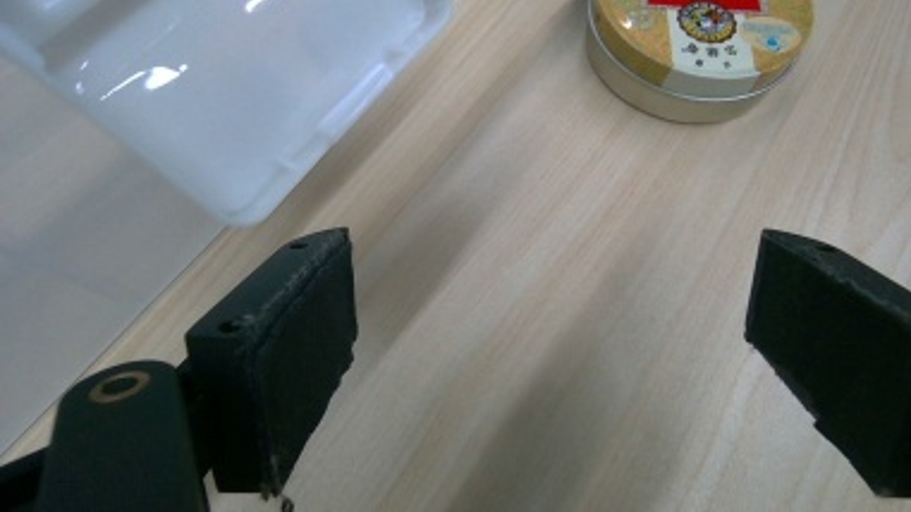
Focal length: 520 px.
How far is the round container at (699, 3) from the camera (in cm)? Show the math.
Actual size ≈ 6.8 cm
Edge pixels: (589, 29), (809, 29)
Size in the image = 809 - 589 = 220 px
Depth = focal length * actual size / size in the image = 520 * 6.8 / 220 = 16.1 cm
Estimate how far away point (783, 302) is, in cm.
8.7
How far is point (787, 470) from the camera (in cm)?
13.3
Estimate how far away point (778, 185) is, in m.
0.166
